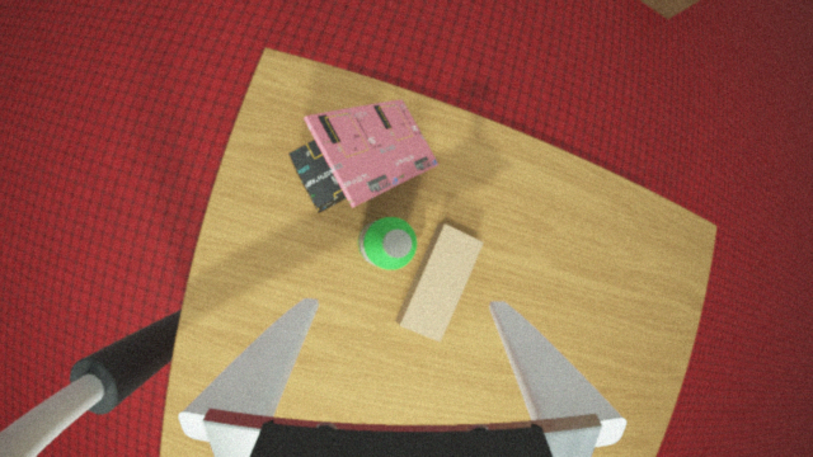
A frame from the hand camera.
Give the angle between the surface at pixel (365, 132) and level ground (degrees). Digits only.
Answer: 43
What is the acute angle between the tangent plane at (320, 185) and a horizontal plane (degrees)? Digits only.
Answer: 0
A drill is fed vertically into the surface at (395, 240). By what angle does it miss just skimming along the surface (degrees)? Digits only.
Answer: 90
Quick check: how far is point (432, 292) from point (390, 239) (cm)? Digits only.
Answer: 14.4
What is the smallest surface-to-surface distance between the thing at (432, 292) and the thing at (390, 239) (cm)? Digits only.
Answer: 3.4
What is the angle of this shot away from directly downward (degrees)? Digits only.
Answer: 12
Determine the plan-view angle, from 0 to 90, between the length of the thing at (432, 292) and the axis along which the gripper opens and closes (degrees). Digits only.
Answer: 66
